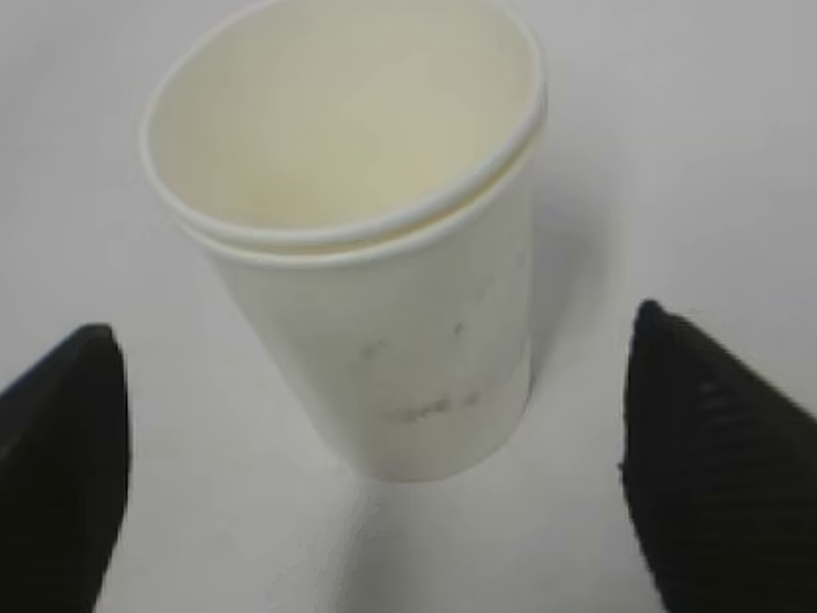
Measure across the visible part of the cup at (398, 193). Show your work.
Actual size ≈ 9.4 cm
Endpoints: (267, 0), (528, 385)
Apparent size = sqrt((528 - 267)^2 + (385 - 0)^2) = 465 px
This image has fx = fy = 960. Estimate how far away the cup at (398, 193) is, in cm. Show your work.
Distance = focal length * actual size / apparent size = 960 * 9.4 / 465 = 19.4 cm
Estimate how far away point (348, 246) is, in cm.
13.6
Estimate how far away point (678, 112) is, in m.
0.273
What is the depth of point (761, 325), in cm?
21.4
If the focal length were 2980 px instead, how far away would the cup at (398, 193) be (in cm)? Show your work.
Distance = focal length * actual size / apparent size = 2980 * 9.4 / 465 = 60.2 cm
